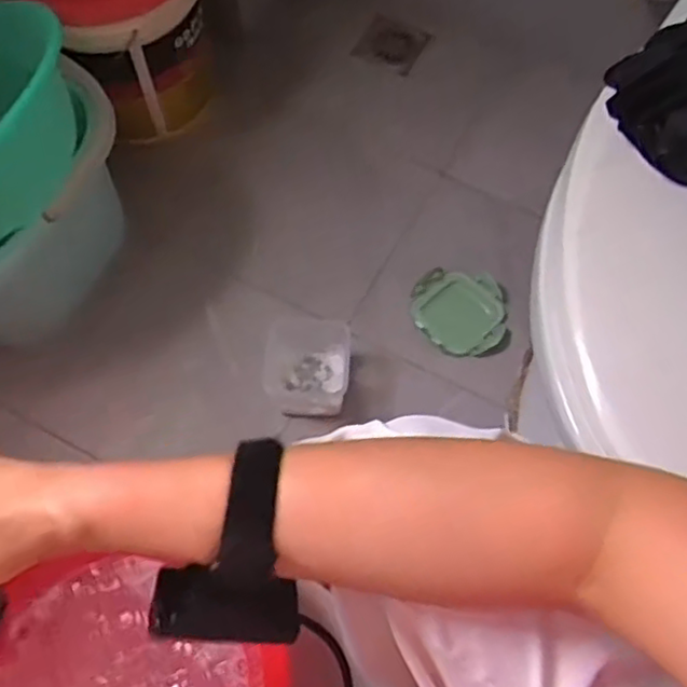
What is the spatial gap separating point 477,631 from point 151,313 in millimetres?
777

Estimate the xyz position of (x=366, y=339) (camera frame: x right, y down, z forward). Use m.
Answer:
(0.033, -0.005, 1.020)

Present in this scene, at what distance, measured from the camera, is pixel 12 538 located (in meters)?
0.313

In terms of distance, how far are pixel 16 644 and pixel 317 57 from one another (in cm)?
102.5

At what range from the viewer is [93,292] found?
1013 millimetres

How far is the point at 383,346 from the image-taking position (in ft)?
3.308

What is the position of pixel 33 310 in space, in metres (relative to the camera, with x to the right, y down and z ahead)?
(-0.401, -0.042, 0.978)

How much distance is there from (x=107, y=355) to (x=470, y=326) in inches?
19.60

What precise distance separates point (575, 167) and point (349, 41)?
81.9 centimetres

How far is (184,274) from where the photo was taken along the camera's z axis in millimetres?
1048

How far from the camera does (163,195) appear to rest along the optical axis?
103.1cm

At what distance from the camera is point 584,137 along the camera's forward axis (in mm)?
582

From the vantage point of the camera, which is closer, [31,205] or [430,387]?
[31,205]

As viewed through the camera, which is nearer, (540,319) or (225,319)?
(540,319)

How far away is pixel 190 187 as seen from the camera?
1.037 meters

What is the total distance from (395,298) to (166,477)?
2.322 ft

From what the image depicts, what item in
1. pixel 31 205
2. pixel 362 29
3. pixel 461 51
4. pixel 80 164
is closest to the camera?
pixel 31 205

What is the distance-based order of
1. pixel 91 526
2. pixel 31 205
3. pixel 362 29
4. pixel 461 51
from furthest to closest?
pixel 362 29 > pixel 461 51 > pixel 31 205 > pixel 91 526

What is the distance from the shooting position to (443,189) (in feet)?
3.474

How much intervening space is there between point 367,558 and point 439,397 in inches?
25.84

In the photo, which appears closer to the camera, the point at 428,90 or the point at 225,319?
the point at 225,319

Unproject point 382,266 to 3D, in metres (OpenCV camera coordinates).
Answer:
(0.056, -0.106, 1.029)

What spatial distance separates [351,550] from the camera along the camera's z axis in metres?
0.315
